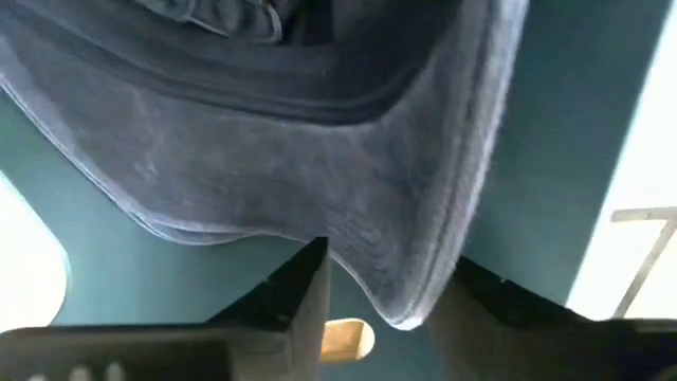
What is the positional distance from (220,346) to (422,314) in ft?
0.24

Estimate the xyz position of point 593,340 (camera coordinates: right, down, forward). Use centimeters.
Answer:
(3.0, 1.8, 4.1)

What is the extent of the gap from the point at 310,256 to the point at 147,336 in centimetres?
5.5

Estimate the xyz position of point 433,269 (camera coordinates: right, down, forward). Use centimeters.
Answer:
(2.2, 2.0, 8.7)

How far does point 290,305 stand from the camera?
0.06 m

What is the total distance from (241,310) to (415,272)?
0.178 feet

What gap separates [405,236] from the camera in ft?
0.34

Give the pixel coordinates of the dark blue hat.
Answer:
(264, 159)

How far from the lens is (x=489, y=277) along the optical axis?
2.96 inches

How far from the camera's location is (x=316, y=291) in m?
0.08

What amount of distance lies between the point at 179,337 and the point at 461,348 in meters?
0.06

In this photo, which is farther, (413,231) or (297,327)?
(413,231)

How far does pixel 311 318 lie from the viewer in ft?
0.24

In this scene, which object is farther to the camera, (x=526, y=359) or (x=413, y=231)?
(x=413, y=231)

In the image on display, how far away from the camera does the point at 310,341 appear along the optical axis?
7.4 centimetres

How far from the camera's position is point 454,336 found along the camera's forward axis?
7.7 centimetres

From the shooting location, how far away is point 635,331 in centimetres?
3.6

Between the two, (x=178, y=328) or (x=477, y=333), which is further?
(x=477, y=333)
